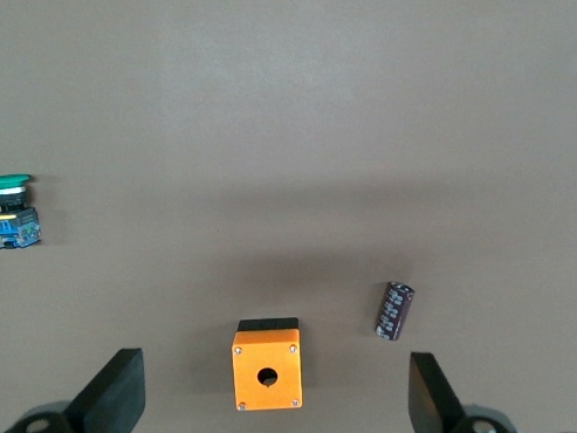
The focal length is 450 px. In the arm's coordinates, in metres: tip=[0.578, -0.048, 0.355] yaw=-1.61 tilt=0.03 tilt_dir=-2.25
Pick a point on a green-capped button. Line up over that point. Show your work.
Green-capped button: pixel (11, 210)
Where the gripper would land: (290, 208)
Offset right in the image ≈ -0.297 m
Offset up in the image ≈ 0.008 m
Image right, in the arm's axes = (cos(yaw), sin(yaw)) = (cos(-1.61), sin(-1.61)) = (-0.039, -0.999)
Image up, in the arm's axes = (-sin(yaw), cos(yaw)) = (0.999, -0.039)
Move = offset right · image right + offset up · image up = -0.297 · (-0.039, -0.999) + 0.008 · (0.999, -0.039) = (0.020, 0.296) m
Goal = tip + move = (0.578, -0.048) + (0.020, 0.296) = (0.598, 0.248) m
Distance to move = √(0.020² + 0.296²) = 0.297 m
Lined up before moving (within 0.02 m)? 0.297 ≥ 0.02, so no
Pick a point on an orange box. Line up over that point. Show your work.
Orange box: pixel (267, 364)
Where the gripper would land: (290, 208)
Offset right in the image ≈ -0.027 m
Offset up in the image ≈ -0.161 m
Image right, in the arm's axes = (cos(yaw), sin(yaw)) = (cos(-1.61), sin(-1.61)) = (-0.039, -0.999)
Image up, in the arm's axes = (-sin(yaw), cos(yaw)) = (0.999, -0.039)
Move = offset right · image right + offset up · image up = -0.027 · (-0.039, -0.999) + (-0.161) · (0.999, -0.039) = (-0.160, 0.033) m
Goal = tip + move = (0.578, -0.048) + (-0.160, 0.033) = (0.418, -0.015) m
Distance to move = √((-0.160)² + 0.033²) = 0.163 m
Lined up before moving (within 0.02 m)? 0.163 ≥ 0.02, so no
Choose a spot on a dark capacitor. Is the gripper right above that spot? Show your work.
Dark capacitor: pixel (395, 308)
Where the gripper would land: (290, 208)
Offset right in the image ≈ 0.120 m
Offset up in the image ≈ -0.116 m
Image right, in the arm's axes = (cos(yaw), sin(yaw)) = (cos(-1.61), sin(-1.61)) = (-0.039, -0.999)
Image up, in the arm's axes = (-sin(yaw), cos(yaw)) = (0.999, -0.039)
Move = offset right · image right + offset up · image up = 0.120 · (-0.039, -0.999) + (-0.116) · (0.999, -0.039) = (-0.121, -0.115) m
Goal = tip + move = (0.578, -0.048) + (-0.121, -0.115) = (0.457, -0.163) m
Distance to move = √((-0.121)² + (-0.115)²) = 0.167 m
Lined up (within 0.02 m)? 0.167 ≥ 0.02, so no
